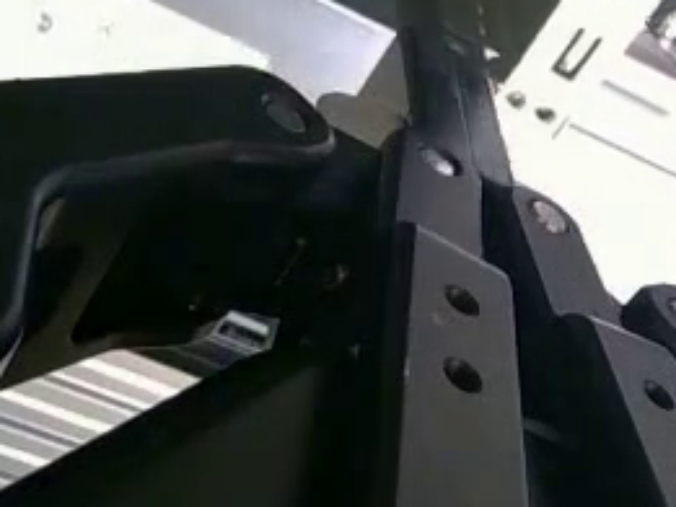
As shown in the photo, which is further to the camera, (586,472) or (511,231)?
(511,231)

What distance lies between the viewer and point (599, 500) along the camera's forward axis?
0.281 feet

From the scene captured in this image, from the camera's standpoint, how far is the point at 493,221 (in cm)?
12.2

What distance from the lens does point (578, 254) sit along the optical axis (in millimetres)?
119

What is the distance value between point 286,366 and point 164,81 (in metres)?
0.04

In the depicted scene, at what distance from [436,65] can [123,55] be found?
0.10 meters

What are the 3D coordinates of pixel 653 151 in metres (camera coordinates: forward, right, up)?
(0.411, 0.129, 0.042)

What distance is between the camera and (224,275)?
11.0 centimetres

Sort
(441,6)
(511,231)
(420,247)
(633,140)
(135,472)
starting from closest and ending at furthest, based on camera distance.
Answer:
(135,472)
(420,247)
(511,231)
(441,6)
(633,140)

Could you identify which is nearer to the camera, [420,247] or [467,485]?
[467,485]

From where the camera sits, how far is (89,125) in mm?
94

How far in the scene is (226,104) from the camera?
4.16 inches

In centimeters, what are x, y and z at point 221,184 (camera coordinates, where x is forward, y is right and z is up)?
(10.1, -1.1, 0.7)

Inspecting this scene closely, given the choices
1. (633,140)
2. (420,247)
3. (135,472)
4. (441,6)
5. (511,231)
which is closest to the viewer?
(135,472)

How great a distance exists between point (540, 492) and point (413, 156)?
4.2cm

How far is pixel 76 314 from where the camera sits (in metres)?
0.10

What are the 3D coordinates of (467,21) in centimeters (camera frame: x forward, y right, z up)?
(23.5, 3.0, 5.4)

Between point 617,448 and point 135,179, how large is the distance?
0.156 feet

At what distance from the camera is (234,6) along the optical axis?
213 millimetres

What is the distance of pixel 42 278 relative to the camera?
9.2 centimetres

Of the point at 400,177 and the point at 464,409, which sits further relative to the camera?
the point at 400,177

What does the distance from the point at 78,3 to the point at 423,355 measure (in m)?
0.16
